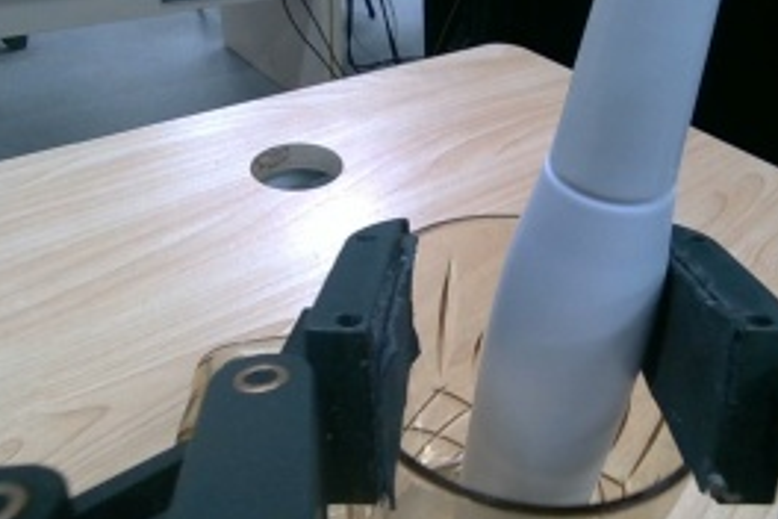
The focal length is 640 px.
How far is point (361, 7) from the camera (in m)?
1.76
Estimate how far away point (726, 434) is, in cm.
7.5
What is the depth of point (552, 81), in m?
0.48
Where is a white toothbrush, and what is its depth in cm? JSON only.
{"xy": [599, 249], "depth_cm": 8.1}
